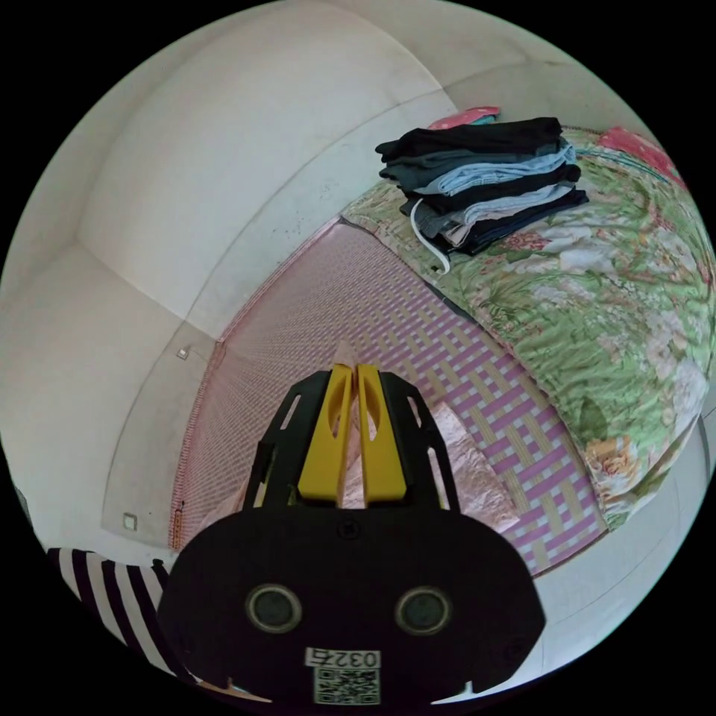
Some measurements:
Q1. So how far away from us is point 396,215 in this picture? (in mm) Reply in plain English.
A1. From where the picture was taken, point 396,215 is about 725 mm away.

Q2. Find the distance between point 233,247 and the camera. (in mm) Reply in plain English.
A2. Point 233,247 appears at a camera distance of 1390 mm.

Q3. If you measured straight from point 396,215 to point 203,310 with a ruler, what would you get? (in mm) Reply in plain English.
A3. The distance of point 396,215 from point 203,310 is about 1986 mm.

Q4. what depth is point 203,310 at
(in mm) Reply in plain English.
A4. The distance from the camera to point 203,310 is 1739 mm.

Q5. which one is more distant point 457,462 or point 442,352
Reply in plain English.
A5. Of point 457,462 and point 442,352, the more remote from the camera is point 442,352.

